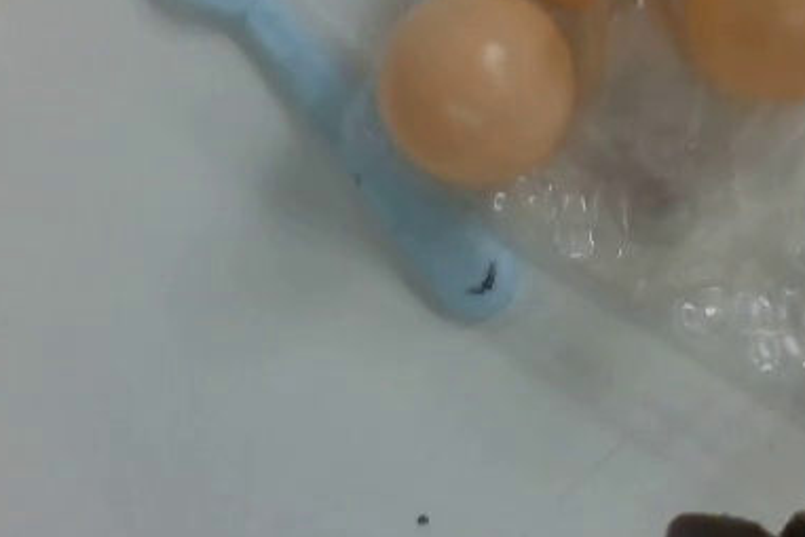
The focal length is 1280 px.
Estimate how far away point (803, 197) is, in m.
0.294
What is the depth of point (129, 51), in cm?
36.4
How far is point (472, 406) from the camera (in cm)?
32.6
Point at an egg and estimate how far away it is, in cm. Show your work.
Location: (478, 66)
Edge pixels: (379, 86), (573, 86)
Span in pixels = 573 − 379 = 194 px
Actual span ≈ 4.2 cm
Depth = focal length × actual span / span in pixels = 1280 × 4.2 / 194 = 27.7 cm
